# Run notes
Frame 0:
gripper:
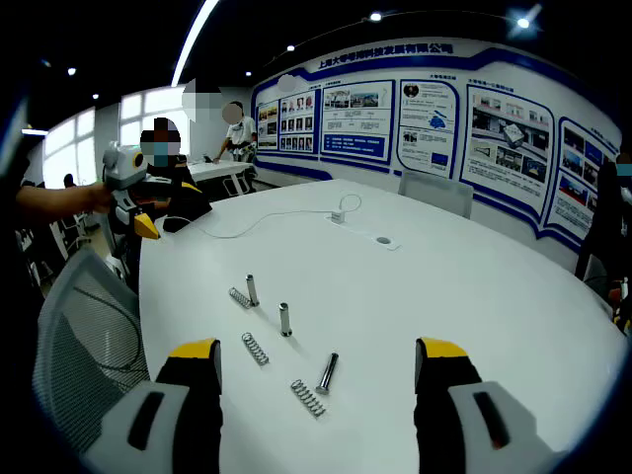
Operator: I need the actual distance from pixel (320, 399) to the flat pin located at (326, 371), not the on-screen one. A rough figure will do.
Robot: ~0.04m
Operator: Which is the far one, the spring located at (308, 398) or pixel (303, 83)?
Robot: pixel (303, 83)
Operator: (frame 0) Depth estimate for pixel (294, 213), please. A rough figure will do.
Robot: ~0.73m
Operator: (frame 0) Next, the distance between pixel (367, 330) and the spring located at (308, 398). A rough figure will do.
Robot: ~0.14m
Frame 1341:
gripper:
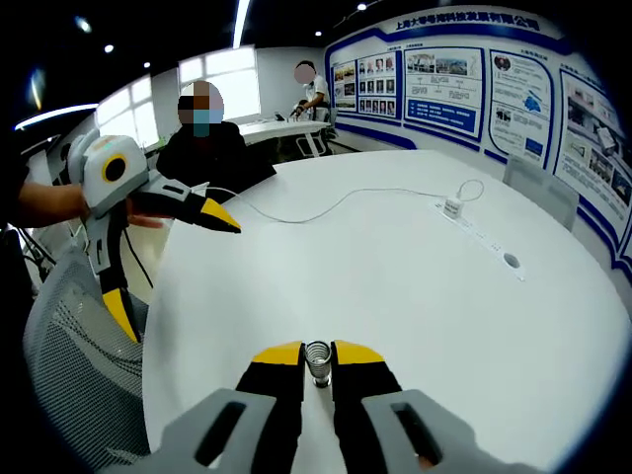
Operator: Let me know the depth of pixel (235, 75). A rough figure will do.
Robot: ~2.95m
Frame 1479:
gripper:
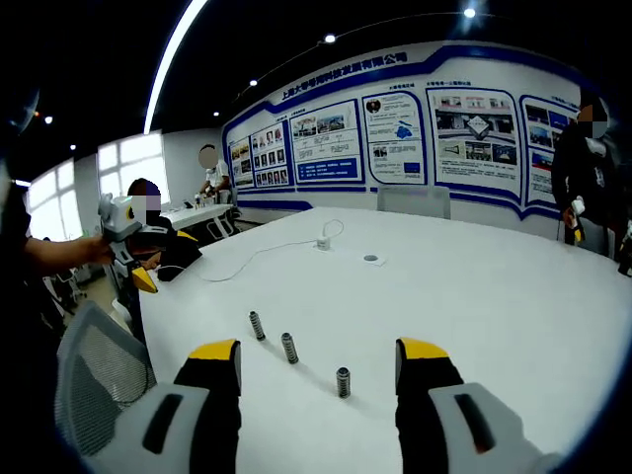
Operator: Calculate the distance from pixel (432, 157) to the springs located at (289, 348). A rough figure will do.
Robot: ~2.15m
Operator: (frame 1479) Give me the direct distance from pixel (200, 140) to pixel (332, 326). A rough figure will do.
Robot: ~5.17m
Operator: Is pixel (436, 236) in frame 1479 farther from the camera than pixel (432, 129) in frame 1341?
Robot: no
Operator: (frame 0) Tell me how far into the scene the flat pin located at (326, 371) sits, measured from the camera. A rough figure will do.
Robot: ~0.22m
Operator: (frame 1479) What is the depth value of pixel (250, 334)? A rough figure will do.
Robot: ~0.34m
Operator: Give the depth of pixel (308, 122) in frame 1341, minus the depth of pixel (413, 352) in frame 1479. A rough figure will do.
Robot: 2.00m
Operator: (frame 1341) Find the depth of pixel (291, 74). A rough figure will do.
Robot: ~3.30m
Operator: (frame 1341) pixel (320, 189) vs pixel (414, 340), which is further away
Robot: pixel (320, 189)
